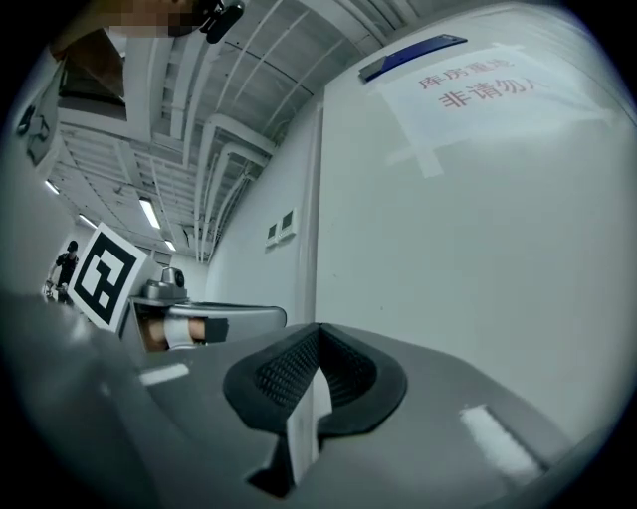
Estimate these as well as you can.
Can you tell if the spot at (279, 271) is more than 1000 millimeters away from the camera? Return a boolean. false
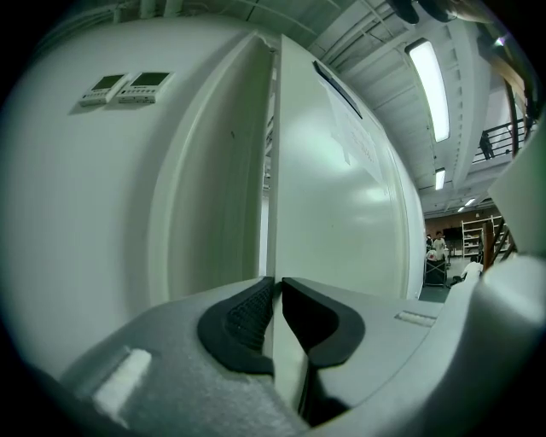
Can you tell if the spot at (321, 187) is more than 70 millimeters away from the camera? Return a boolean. true
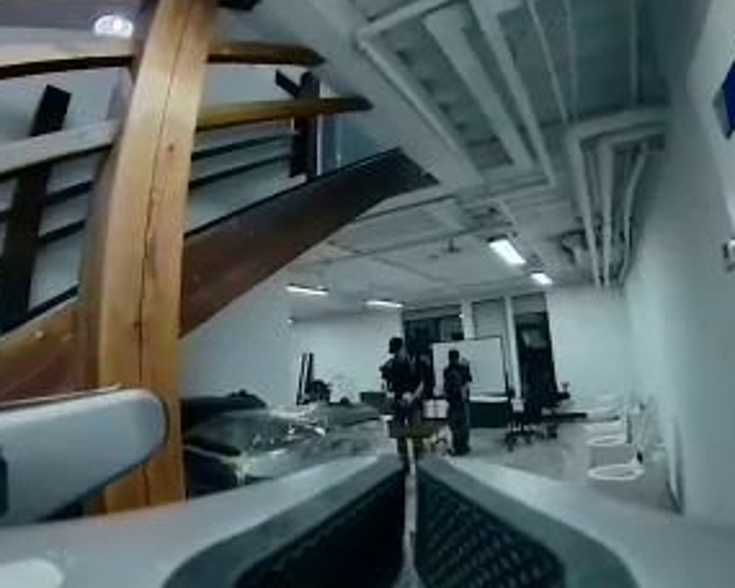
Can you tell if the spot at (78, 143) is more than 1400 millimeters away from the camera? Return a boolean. false
